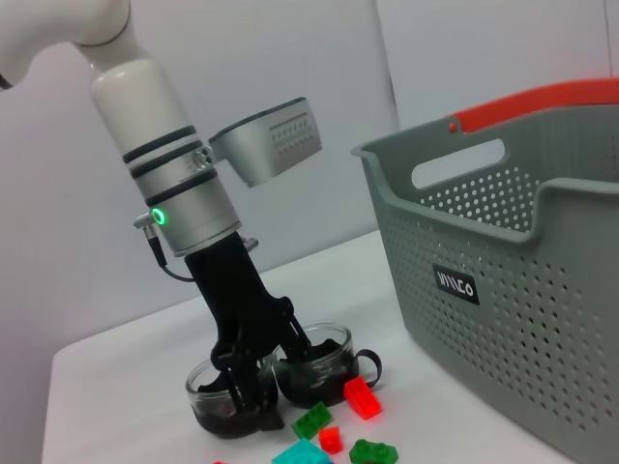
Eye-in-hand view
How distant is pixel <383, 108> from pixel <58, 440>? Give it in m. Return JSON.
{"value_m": 0.653}
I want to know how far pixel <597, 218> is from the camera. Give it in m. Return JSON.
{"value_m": 0.283}
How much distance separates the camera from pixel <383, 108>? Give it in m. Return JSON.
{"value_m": 0.946}
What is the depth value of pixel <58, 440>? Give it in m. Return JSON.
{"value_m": 0.601}
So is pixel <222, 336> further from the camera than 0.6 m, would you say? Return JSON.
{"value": false}
